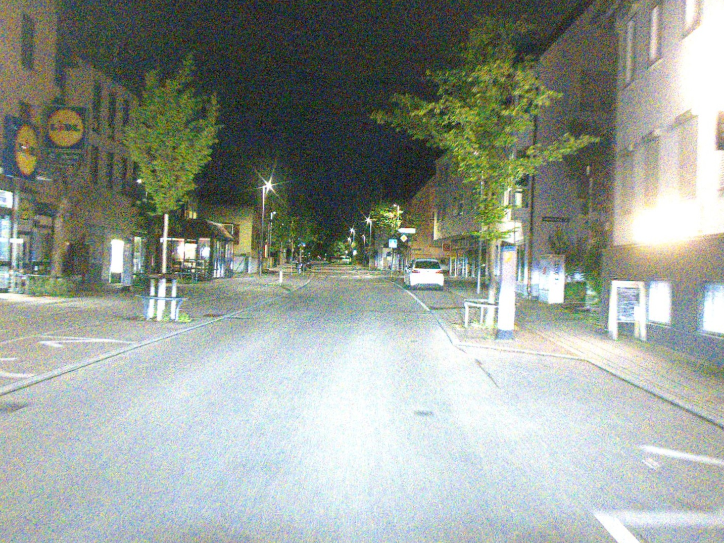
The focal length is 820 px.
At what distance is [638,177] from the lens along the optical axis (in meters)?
17.7

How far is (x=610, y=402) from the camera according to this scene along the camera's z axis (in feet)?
30.4

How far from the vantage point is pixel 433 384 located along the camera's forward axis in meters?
10.6

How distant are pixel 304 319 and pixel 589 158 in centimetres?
1202

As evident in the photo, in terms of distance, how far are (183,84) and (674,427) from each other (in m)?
14.7

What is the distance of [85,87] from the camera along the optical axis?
115ft

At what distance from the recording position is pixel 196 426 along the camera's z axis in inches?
304

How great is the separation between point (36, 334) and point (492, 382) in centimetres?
870

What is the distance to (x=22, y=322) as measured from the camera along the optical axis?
658 inches

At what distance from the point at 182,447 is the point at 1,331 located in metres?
9.34

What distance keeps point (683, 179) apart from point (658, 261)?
5.46ft

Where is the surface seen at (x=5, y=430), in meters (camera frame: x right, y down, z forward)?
(-3.23, 1.37, 7.47)

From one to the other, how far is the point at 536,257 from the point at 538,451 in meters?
24.6

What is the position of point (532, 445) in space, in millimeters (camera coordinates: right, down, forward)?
(1474, 1430, 7039)

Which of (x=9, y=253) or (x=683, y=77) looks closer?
(x=683, y=77)

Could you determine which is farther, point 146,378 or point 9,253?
point 9,253

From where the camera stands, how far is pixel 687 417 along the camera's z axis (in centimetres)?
837

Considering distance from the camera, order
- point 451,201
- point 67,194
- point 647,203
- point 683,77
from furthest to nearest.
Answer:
point 451,201 > point 67,194 > point 647,203 > point 683,77

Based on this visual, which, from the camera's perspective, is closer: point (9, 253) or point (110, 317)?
point (110, 317)

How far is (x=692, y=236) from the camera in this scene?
1430 centimetres

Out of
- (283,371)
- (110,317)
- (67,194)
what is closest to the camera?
(283,371)

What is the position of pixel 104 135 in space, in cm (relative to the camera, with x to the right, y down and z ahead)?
(-1177, -595, 3742)

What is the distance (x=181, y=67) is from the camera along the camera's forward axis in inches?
762
